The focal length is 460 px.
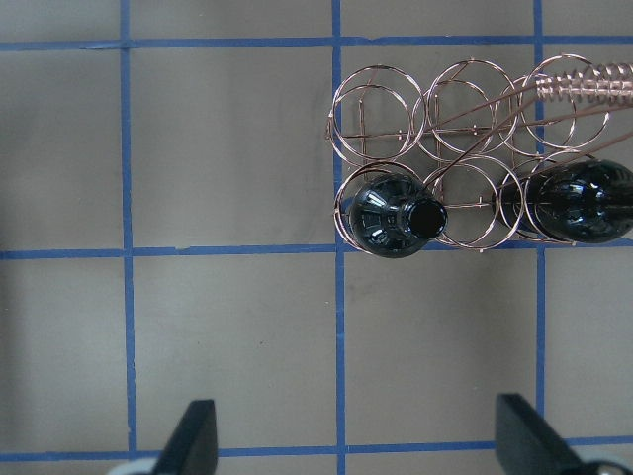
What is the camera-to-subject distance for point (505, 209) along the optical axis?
0.480m

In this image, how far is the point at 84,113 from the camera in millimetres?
523

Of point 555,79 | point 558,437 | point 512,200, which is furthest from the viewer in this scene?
point 512,200

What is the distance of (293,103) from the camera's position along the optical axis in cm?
52.9

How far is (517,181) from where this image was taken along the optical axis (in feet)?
1.424

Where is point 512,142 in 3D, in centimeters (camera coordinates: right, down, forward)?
(22.1, -10.7, 53.1)

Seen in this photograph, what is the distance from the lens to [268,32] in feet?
1.724

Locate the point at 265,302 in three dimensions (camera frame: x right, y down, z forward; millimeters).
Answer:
(-67, 79, 535)

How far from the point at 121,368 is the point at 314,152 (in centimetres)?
33.8

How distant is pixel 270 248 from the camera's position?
20.99 inches

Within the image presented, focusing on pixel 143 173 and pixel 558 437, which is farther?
pixel 143 173

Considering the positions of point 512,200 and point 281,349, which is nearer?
point 512,200

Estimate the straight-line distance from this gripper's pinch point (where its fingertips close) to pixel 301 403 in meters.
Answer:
0.406

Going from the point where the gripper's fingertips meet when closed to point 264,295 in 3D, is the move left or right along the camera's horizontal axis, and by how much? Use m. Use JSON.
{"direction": "left", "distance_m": 0.079}

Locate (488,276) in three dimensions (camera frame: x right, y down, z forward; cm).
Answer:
(19.6, 5.0, 54.0)

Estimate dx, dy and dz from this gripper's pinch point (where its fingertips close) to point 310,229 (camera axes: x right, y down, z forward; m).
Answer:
(-0.025, -0.067, 0.374)

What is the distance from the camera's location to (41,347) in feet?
1.738

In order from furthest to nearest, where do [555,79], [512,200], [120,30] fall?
[120,30] → [512,200] → [555,79]

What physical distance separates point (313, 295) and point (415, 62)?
0.297 meters

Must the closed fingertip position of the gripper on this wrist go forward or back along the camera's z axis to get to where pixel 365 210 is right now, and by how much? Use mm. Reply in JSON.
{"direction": "forward", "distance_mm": 207}

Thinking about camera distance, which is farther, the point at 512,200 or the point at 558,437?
the point at 512,200

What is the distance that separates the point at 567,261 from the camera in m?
0.542

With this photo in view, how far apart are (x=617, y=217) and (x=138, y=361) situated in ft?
1.659

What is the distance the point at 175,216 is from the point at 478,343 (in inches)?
15.18

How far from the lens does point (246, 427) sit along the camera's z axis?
0.539 meters

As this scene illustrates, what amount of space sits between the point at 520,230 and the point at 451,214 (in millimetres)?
80

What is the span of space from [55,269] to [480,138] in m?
0.517
